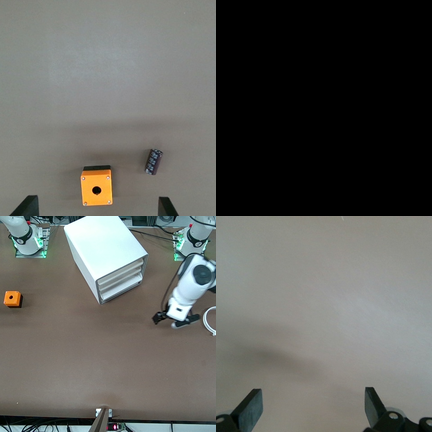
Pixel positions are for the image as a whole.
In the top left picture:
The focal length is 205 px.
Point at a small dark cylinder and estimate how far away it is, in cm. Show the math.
Location: (154, 161)
Opposite edges: (149, 174), (157, 149)
Span in the image = sqrt((157 - 149)**2 + (174 - 149)**2) = 26 px
True span ~ 6.8 cm
Depth = focal length * true span / span in the image = 205 * 6.8 / 26 = 53.6 cm
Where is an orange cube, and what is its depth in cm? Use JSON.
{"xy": [96, 186], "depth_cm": 50.5}
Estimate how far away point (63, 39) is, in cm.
48.0
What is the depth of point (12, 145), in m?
0.524
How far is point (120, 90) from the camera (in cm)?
50.6
